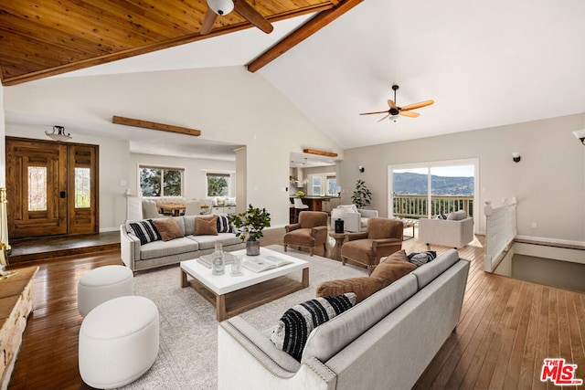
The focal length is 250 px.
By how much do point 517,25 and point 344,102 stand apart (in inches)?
141

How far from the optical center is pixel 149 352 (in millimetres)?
1710

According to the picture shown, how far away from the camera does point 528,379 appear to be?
1697mm

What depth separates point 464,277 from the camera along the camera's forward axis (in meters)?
2.06

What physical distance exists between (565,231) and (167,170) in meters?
11.3

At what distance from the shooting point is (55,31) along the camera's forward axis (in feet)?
8.56

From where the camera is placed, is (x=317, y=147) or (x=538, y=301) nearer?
(x=538, y=301)

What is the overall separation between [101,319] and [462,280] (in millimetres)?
2719

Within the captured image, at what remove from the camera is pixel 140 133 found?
17.7 feet

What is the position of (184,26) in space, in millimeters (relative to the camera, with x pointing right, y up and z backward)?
(-1355, 2104, -3104)

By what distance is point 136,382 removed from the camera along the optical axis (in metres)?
1.65

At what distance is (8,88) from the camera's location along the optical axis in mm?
3684

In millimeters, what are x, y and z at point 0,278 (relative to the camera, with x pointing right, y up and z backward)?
(-2786, -794, -2367)

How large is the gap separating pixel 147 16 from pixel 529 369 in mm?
4758

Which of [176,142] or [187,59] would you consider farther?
[176,142]

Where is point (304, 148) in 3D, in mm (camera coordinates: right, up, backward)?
(395, 1491, -7938)

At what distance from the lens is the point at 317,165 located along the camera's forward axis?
39.1 ft

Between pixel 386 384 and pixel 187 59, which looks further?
pixel 187 59

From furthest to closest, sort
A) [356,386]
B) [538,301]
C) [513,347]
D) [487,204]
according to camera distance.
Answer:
1. [487,204]
2. [538,301]
3. [513,347]
4. [356,386]

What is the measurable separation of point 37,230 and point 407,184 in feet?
31.3

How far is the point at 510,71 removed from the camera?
4.55m

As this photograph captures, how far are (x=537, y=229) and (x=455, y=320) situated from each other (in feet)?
18.3

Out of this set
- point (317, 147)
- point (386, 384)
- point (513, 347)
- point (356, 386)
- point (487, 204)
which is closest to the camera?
point (356, 386)
